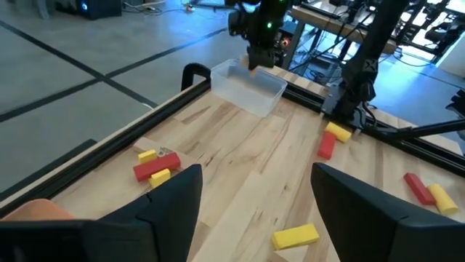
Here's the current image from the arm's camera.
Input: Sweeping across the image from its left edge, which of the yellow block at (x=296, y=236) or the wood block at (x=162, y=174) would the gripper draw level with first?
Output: the wood block
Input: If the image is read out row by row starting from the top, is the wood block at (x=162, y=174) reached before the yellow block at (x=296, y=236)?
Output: yes
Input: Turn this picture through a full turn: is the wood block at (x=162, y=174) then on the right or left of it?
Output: left
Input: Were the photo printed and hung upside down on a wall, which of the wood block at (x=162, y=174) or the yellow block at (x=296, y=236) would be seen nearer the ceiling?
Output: the yellow block
